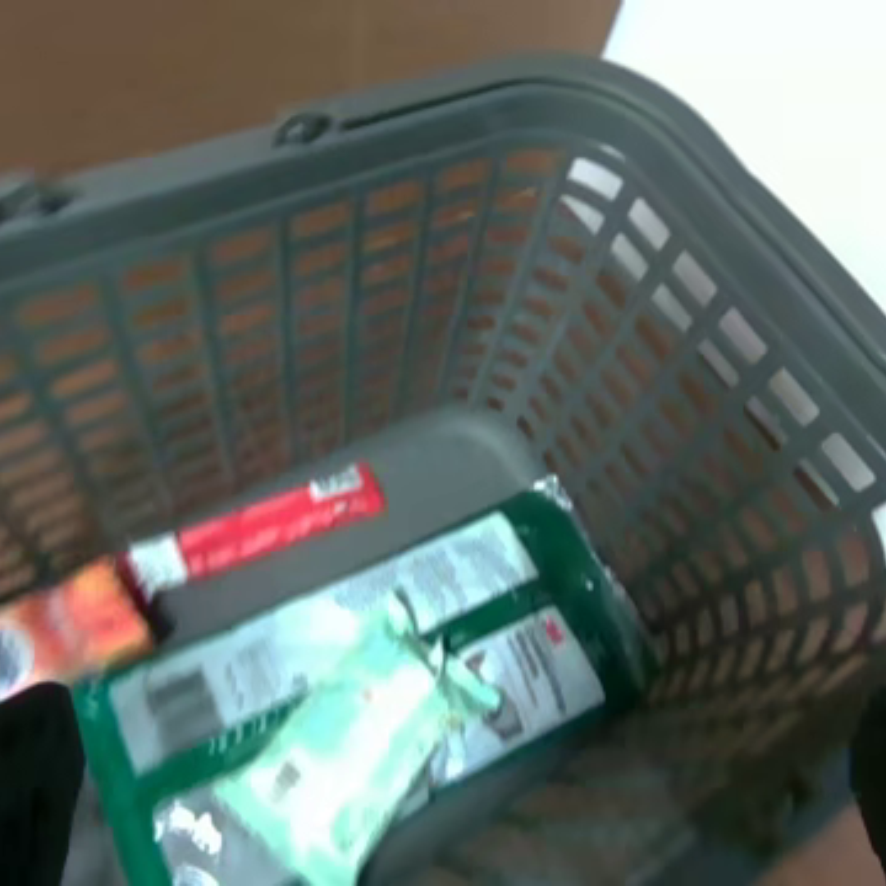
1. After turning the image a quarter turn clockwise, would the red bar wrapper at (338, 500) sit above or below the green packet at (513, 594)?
Above.
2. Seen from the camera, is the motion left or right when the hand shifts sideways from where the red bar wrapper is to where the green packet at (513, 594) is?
Right.
